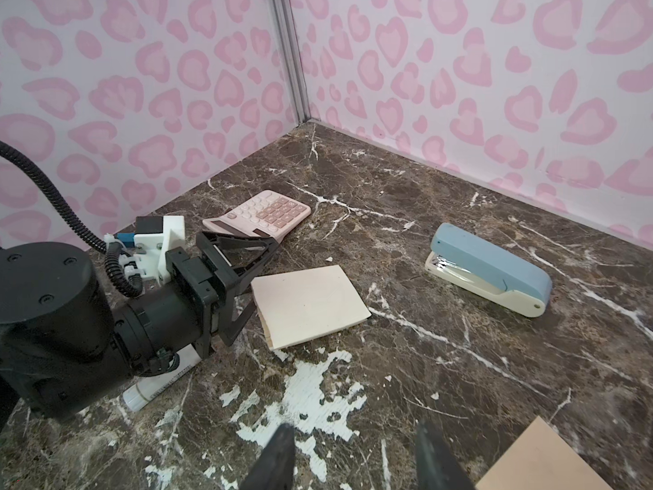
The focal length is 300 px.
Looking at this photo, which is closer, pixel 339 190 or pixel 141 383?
pixel 141 383

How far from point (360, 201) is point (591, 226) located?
0.37 metres

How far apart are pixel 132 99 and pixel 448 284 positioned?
2.130ft

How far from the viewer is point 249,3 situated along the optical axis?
26.24 inches

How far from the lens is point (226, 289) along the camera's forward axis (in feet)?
0.89

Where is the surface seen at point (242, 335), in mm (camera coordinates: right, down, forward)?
(-107, 110, 412)

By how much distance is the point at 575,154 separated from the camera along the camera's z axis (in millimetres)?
424

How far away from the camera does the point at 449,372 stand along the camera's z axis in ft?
1.09

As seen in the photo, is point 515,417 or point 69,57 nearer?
point 515,417

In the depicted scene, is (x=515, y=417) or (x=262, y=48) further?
(x=262, y=48)

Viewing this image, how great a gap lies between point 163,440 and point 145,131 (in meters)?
0.54

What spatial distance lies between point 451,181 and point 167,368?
0.51m

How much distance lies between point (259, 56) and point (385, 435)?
2.496ft

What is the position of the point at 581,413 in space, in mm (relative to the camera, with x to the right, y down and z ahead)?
(255, 158, 282)

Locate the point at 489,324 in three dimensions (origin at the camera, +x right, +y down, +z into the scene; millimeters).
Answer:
(202, 92, 359)

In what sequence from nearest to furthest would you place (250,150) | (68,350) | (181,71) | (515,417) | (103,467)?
1. (68,350)
2. (515,417)
3. (103,467)
4. (181,71)
5. (250,150)

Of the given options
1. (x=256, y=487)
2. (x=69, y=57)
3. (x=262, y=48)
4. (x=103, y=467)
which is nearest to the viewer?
(x=256, y=487)

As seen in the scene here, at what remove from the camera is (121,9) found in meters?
0.55

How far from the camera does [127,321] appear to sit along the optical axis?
25.8 centimetres

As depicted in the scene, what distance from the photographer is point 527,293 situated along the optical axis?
0.34 m

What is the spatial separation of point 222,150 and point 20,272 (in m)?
0.62

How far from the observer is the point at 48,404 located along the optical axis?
22.1cm

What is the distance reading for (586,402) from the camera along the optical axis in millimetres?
287
